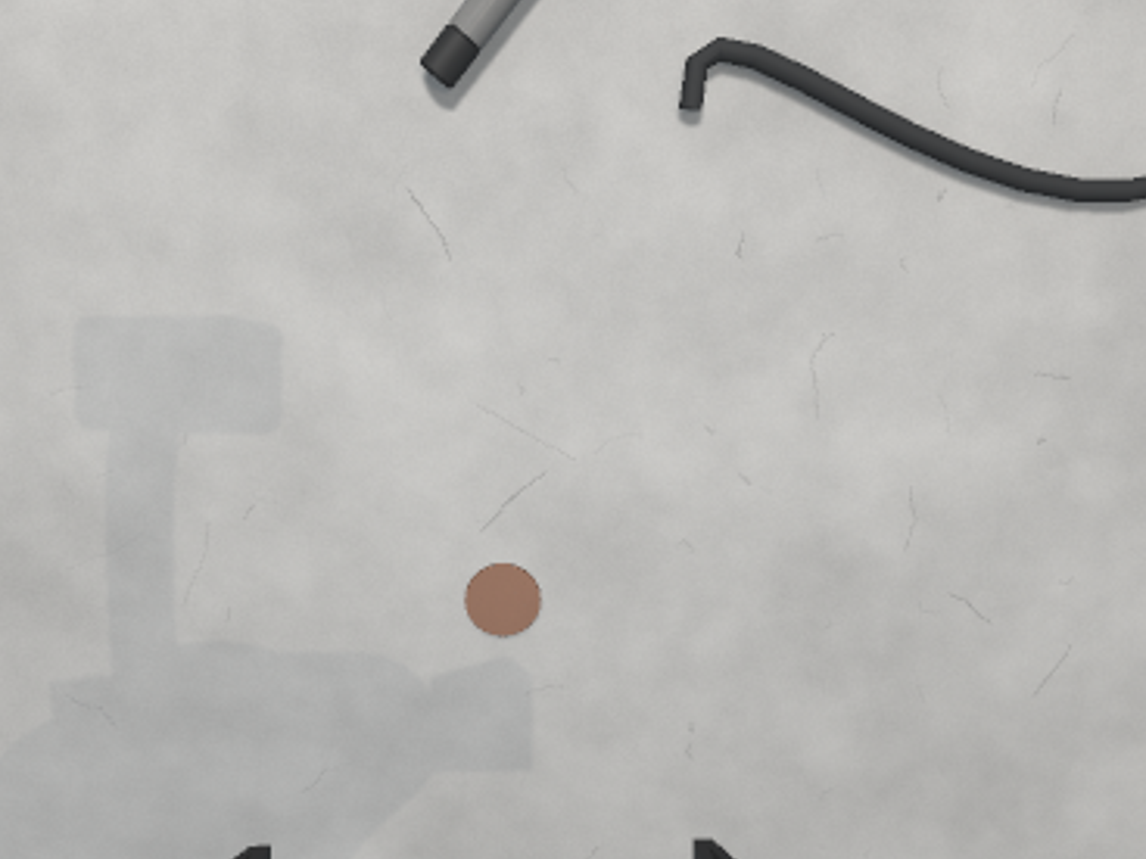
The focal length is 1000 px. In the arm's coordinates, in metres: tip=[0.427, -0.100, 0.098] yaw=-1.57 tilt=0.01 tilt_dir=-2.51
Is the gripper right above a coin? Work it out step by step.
Coin: pixel (502, 599)
Where the gripper would land: (506, 555)
Offset right in the image ≈ -0.001 m
Offset up in the image ≈ -0.013 m
Image right, in the arm's axes = (cos(yaw), sin(yaw)) = (cos(-1.57), sin(-1.57)) = (0.001, -1.000)
Image up, in the arm's axes = (-sin(yaw), cos(yaw)) = (1.000, 0.001)
Move = offset right × image right + offset up × image up = -0.001 × (0.001, -1.000) + (-0.013) × (1.000, 0.001) = (-0.013, 0.001) m
Target = tip + move = (0.427, -0.100) + (-0.013, 0.001) = (0.414, -0.099) m
Distance to move = √((-0.013)² + 0.001²) = 0.013 m
Lined up (within 0.02 m)? 0.013 < 0.02, so yes
